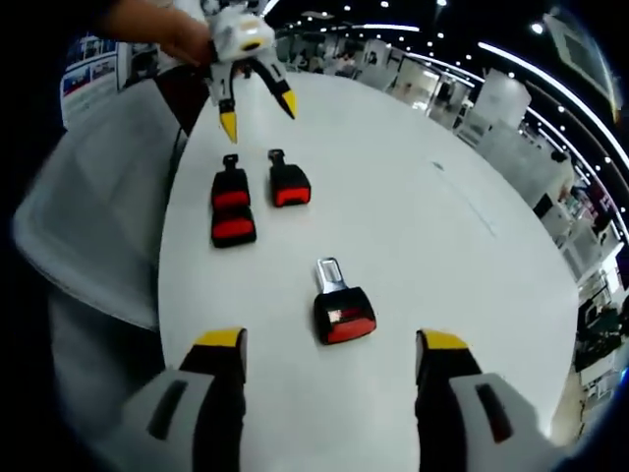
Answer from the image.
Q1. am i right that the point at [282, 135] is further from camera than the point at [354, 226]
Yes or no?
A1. yes

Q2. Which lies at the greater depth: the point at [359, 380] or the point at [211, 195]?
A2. the point at [211, 195]

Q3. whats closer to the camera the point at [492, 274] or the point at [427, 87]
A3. the point at [492, 274]

